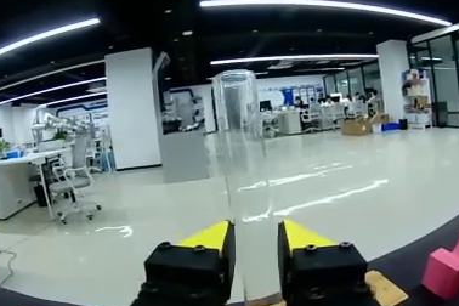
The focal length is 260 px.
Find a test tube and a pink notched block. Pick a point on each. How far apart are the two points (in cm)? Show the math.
Test tube: at (239, 123), depth: about 8.8 cm
Pink notched block: at (451, 271), depth: about 15.7 cm
Difference across the image: about 21.9 cm
Depth difference = 15.7 - 8.8 = 6.9 cm
Straight-line distance = sqrt(difference across the image^2 + depth difference^2) = sqrt(21.9^2 + 6.9^2) = 23.0 cm
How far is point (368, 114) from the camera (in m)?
5.91
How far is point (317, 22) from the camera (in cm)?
495.6
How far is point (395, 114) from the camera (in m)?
5.91
